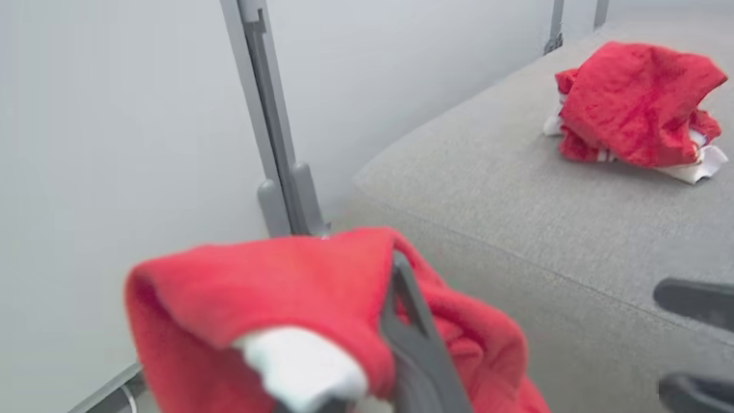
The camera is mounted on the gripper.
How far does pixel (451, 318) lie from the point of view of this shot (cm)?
11.5 cm
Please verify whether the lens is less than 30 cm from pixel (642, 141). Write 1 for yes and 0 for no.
0
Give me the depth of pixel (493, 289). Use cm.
44.2 cm
